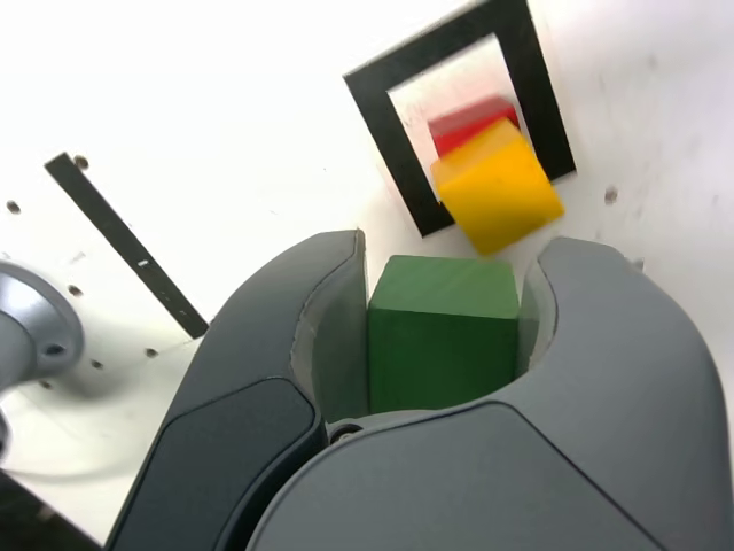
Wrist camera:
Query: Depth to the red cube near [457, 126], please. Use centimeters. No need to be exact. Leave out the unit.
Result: 22
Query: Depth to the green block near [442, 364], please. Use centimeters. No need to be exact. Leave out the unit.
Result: 12
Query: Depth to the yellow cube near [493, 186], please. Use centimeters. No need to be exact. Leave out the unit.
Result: 18
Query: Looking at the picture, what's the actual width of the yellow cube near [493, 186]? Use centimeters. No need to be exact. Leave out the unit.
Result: 4
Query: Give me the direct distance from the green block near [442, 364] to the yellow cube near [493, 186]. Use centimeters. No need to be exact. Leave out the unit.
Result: 9
